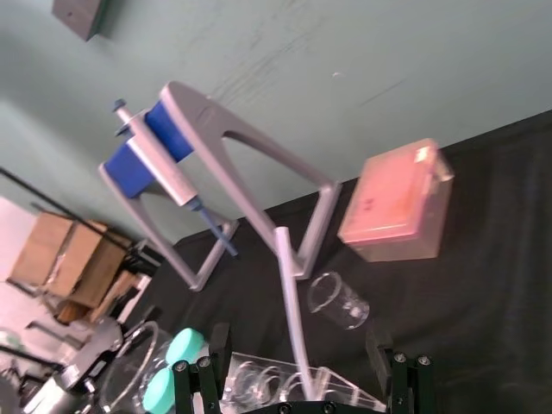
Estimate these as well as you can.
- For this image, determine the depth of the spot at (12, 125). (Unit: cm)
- 138 centimetres.
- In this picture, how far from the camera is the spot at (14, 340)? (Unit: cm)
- 130 centimetres, roughly.
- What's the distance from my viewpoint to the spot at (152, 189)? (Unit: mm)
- Somewhere near 597 millimetres.
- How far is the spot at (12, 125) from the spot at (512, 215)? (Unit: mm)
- ~1728 millimetres
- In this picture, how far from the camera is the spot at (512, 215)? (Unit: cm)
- Maybe 29 centimetres.
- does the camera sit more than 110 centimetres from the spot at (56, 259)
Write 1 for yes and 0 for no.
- 1
